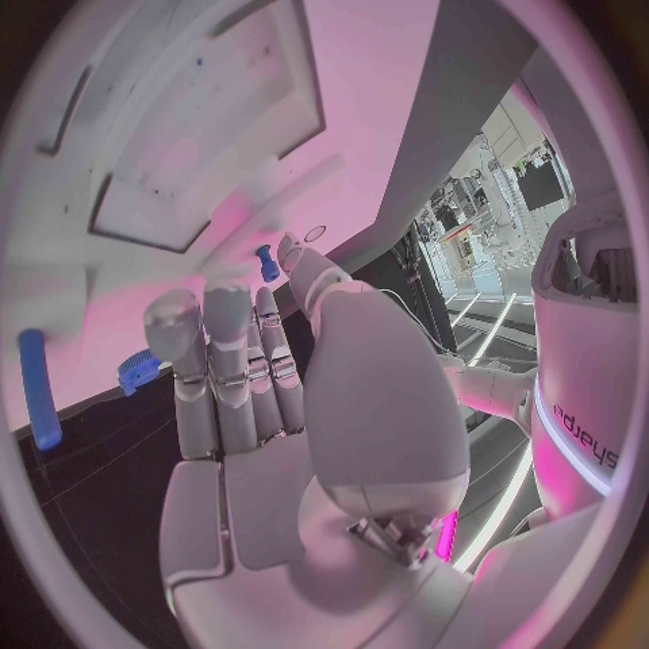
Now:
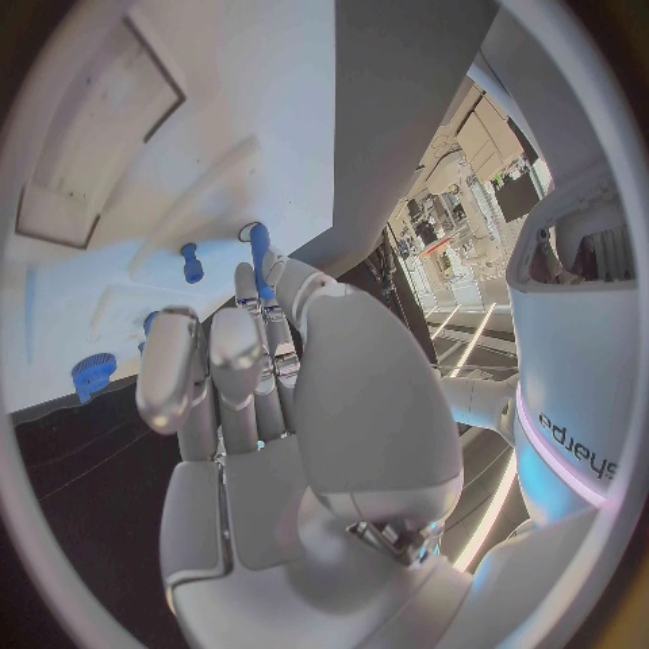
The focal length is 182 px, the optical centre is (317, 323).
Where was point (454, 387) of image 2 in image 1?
[475, 376]
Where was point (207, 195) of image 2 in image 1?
[291, 204]
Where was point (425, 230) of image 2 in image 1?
[445, 214]
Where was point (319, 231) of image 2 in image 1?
[362, 228]
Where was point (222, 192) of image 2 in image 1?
[303, 201]
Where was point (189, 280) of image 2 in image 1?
[267, 280]
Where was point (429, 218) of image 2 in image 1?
[449, 202]
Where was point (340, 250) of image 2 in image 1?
[373, 242]
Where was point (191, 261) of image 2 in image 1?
[267, 262]
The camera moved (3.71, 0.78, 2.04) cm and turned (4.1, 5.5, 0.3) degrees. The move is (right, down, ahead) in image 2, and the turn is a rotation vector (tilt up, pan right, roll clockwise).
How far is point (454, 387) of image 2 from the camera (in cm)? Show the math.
Same point in image 1: (475, 376)
Lens distortion: too large to triangulate
Depth ≈ 35.7 cm
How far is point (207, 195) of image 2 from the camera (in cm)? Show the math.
Same point in image 1: (291, 204)
Lens distortion: too large to triangulate
Depth ≈ 8.4 cm
